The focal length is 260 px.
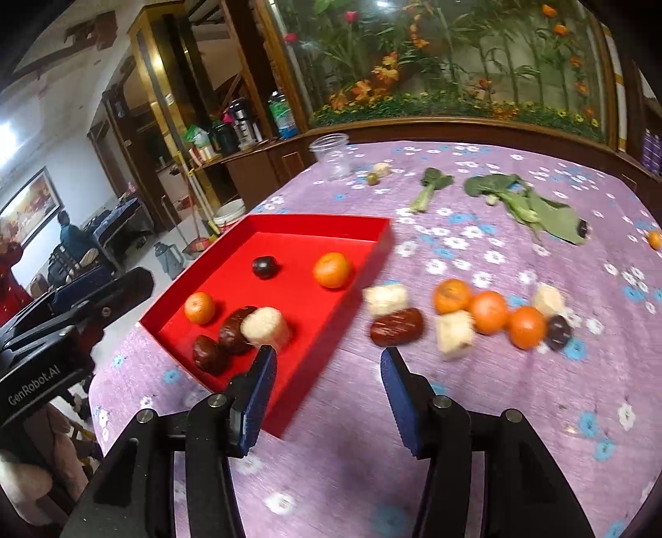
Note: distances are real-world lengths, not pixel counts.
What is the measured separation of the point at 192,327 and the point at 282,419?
0.178 meters

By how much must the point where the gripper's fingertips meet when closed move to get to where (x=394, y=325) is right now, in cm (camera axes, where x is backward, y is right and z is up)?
(-5.1, 4.8, 0.8)

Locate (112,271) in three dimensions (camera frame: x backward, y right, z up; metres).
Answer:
(-2.611, -3.011, 0.195)

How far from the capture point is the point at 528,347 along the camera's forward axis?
142mm

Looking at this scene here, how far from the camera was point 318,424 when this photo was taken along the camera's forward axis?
0.524 ft

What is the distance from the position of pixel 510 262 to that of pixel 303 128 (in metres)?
1.480

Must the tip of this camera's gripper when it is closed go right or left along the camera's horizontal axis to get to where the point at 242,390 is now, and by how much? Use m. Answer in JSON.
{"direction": "left", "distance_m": 0.032}

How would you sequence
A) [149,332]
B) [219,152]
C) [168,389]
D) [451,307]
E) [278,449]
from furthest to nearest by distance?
[219,152], [149,332], [168,389], [451,307], [278,449]

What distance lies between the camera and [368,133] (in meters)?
1.167

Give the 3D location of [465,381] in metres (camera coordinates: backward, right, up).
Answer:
(-0.151, 0.098, -0.068)

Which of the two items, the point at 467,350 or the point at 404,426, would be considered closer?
the point at 404,426

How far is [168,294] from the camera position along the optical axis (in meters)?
0.288

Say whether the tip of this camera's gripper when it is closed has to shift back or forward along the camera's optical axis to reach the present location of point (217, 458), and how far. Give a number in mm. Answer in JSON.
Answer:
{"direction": "back", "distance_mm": 78}

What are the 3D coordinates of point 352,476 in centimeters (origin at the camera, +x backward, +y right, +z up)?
(-12.6, 1.6, -11.9)

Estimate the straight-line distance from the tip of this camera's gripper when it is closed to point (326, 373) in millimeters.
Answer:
69

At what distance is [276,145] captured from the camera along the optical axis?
1328 millimetres

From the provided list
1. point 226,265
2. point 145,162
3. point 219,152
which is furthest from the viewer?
point 145,162

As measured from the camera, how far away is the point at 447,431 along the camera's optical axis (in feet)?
0.194

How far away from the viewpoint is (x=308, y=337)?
219 millimetres

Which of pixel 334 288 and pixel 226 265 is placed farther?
pixel 226 265

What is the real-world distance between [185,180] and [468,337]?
2.402m

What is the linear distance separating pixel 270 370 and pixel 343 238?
236 millimetres

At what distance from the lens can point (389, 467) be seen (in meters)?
0.124

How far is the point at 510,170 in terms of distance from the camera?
369 mm

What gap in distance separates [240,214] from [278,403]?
1.902 meters

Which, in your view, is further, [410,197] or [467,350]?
[410,197]

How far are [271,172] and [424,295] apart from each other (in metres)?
1.487
